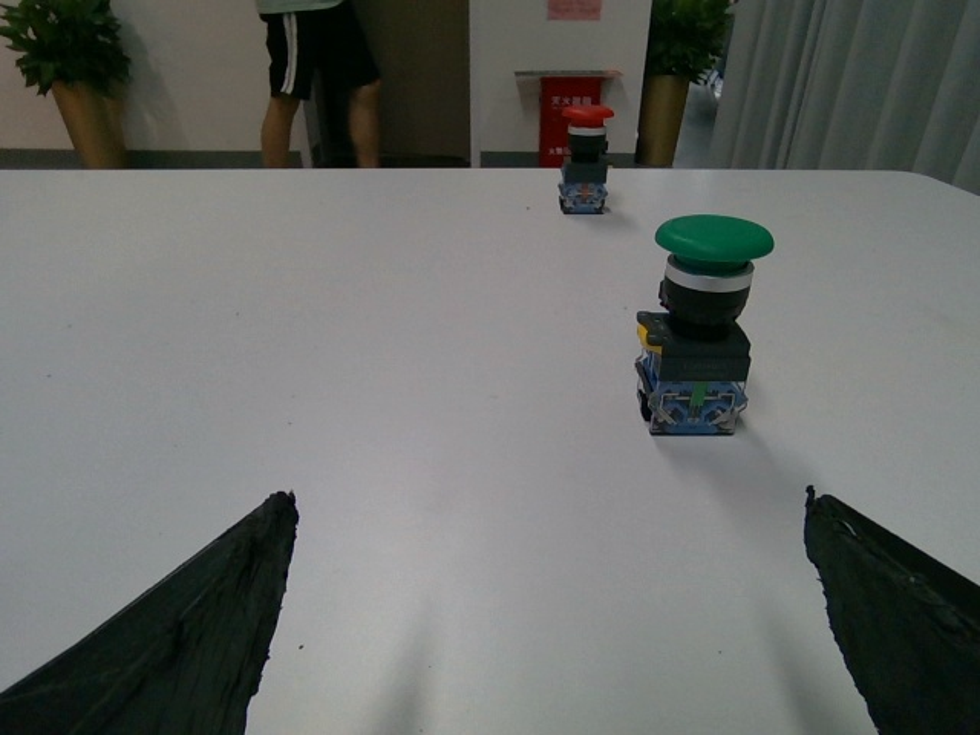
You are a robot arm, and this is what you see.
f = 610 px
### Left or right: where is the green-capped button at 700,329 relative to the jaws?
right

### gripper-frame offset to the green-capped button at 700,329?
6.7 cm to the right / 2.6 cm down / 12.2 cm forward

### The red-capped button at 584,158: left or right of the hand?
right

